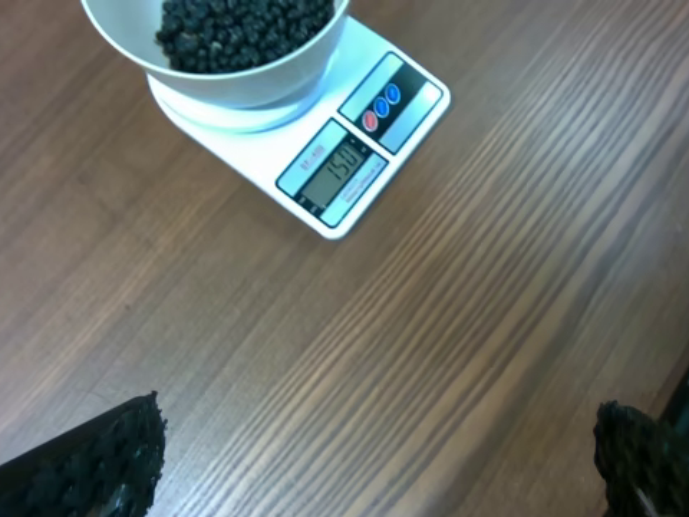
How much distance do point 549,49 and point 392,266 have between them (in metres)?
0.228

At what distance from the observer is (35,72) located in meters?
0.394

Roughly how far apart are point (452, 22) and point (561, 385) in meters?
0.304

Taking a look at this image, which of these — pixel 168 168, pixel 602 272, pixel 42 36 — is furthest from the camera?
pixel 42 36

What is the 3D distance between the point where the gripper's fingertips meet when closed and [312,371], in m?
0.240

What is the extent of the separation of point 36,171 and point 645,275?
1.528ft

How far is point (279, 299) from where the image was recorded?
0.340 m

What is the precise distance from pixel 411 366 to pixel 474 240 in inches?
4.10

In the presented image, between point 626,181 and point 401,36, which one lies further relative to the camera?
point 401,36

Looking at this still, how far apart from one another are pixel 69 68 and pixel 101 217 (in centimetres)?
13.2

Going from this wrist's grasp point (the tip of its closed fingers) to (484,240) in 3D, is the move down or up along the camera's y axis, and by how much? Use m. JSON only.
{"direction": "up", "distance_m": 0.047}

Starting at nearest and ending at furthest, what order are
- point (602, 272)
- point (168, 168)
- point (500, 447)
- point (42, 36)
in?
point (500, 447), point (602, 272), point (168, 168), point (42, 36)

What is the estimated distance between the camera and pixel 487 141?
0.359m

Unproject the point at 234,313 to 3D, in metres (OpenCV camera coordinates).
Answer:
(-0.077, 0.039, 0.340)

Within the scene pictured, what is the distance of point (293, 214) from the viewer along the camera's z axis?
354mm

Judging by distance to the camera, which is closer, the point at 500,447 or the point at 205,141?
the point at 500,447

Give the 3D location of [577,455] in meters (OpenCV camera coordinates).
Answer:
(0.160, 0.136, 0.304)

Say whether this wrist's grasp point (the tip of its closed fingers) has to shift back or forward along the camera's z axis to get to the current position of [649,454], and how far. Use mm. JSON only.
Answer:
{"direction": "back", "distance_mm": 19}

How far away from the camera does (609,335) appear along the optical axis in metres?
0.320

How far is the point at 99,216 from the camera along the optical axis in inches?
14.27

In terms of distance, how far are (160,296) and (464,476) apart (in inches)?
9.69

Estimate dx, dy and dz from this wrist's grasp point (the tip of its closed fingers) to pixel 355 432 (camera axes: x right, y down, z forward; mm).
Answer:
(-1, 85, 223)

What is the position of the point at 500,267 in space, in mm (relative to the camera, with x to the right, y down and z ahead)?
(116, 7, 336)

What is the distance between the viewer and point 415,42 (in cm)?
38.2

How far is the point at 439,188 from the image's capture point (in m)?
0.352

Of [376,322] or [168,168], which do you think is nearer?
[376,322]

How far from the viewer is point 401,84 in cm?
35.2
